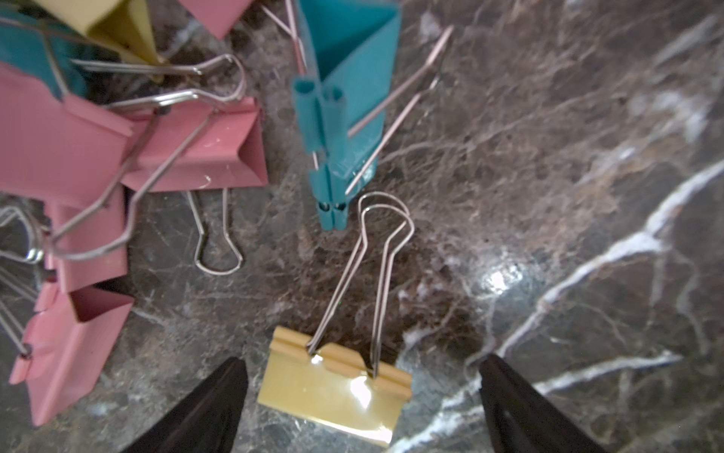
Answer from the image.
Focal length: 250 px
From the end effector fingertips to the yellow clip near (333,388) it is 0.012 m.
